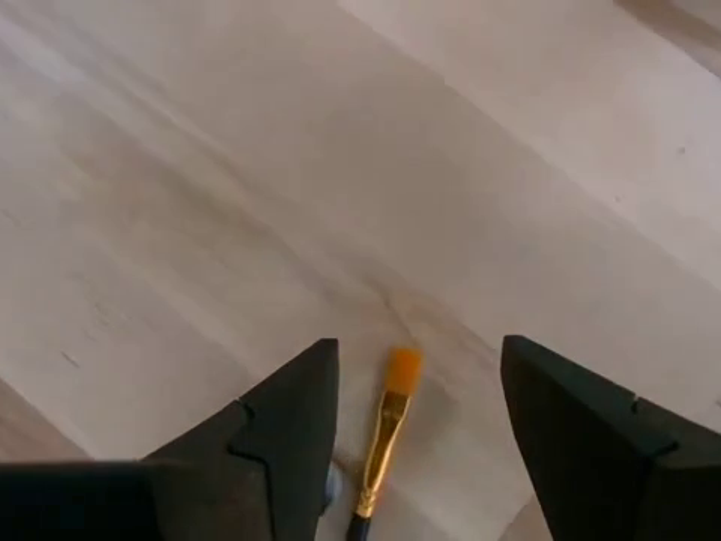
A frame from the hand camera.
Estimate the left/right move needed to align the gripper with the orange-tipped brush seen at (385, 433).

1.0 cm left

Tell me the distance from the camera to the orange-tipped brush seen at (385, 433).
1: 24.9 cm
2: 12.3 cm

2

Does pointing the jaws straight at the orange-tipped brush seen at (385, 433) require an upward or a downward shift in the gripper camera image?
1: down
2: up

1

